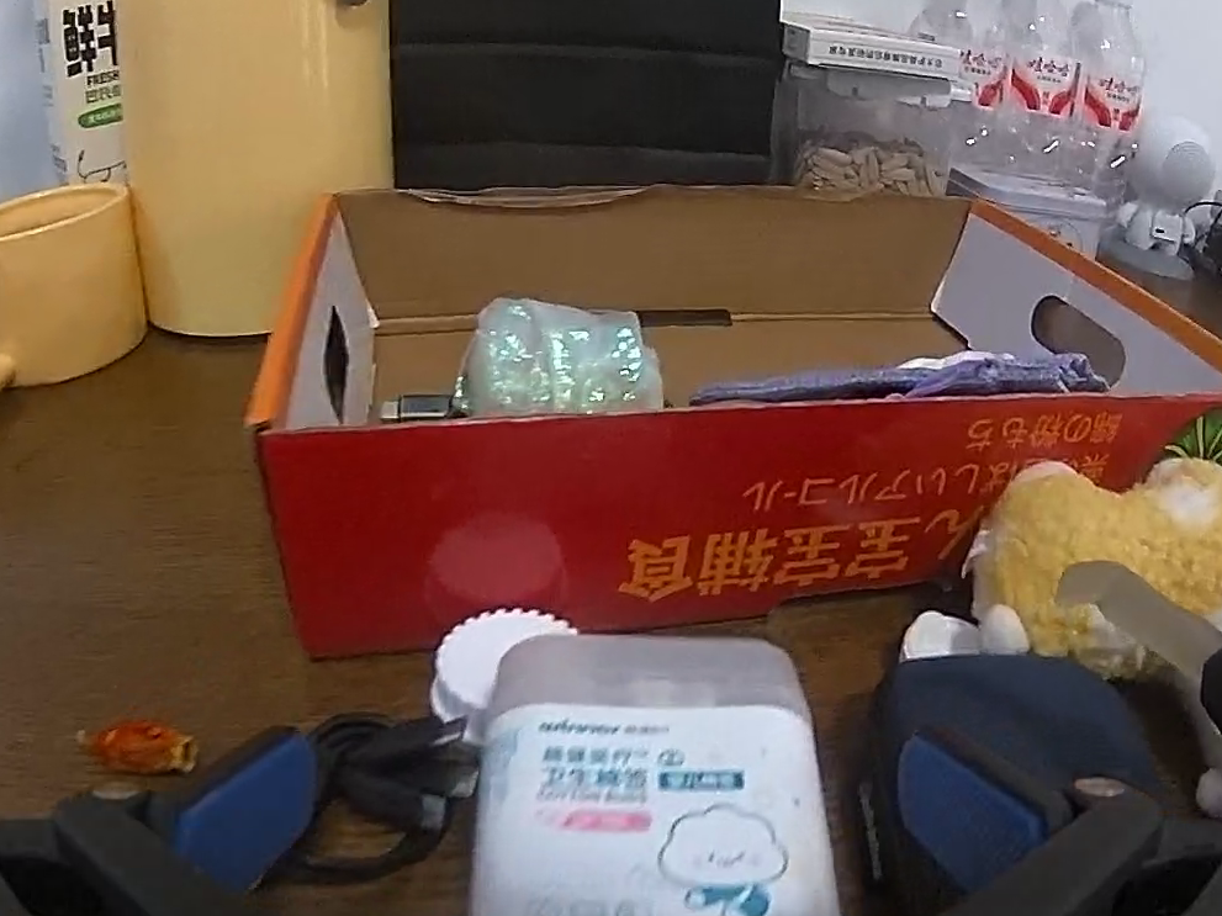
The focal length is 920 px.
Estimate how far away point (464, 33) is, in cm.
49.2
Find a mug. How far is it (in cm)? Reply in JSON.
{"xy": [38, 290], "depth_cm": 35.7}
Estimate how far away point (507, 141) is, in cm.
52.6
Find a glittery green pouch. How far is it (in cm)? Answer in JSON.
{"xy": [562, 356], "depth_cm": 28.0}
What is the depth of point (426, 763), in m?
0.196
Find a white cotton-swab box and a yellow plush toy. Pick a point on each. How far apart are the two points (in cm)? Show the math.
White cotton-swab box: at (652, 794), depth ≈ 15.5 cm
Yellow plush toy: at (1133, 560), depth ≈ 21.5 cm
Gap in the image plane ≈ 13.6 cm
Depth gap = 21.5 − 15.5 = 6.0 cm
Total distance = √(gap in the image plane² + depth gap²) = √(13.6² + 6.0²) = 14.9 cm
